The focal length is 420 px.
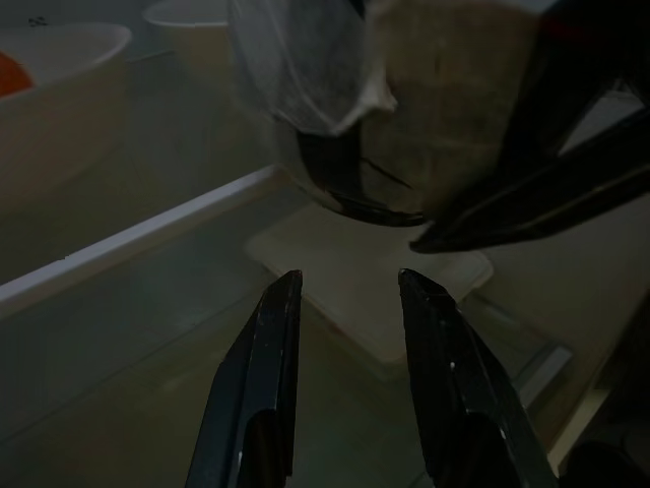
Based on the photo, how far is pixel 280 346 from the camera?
77 mm

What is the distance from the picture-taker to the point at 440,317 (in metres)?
0.083

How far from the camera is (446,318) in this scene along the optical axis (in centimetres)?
8.2

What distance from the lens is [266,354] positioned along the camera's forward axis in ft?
0.247

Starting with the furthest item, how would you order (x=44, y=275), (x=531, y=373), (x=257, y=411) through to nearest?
(x=531, y=373) > (x=44, y=275) > (x=257, y=411)

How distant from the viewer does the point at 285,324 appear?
82 mm

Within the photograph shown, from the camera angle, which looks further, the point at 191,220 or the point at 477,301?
the point at 477,301

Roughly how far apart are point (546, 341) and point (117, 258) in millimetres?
286

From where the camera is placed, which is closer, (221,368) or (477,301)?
(221,368)

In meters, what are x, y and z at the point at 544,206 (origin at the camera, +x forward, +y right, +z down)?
(0.084, 0.044, -0.007)

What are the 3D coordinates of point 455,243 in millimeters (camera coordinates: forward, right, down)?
(100, 31, 0)

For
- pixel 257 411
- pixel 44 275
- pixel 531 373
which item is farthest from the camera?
pixel 531 373

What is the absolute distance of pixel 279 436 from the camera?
6.9 cm

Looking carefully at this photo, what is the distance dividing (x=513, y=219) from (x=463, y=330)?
27 millimetres

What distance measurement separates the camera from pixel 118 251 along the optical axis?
0.129m

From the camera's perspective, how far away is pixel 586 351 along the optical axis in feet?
0.908

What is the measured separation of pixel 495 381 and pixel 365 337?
0.684 ft

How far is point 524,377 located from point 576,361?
0.036 m

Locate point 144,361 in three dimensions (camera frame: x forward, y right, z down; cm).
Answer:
(36.9, -16.4, 10.6)

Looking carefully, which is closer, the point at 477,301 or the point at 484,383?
the point at 484,383

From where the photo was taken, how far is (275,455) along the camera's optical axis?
0.231 feet

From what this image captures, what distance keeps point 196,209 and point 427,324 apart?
8.8 centimetres
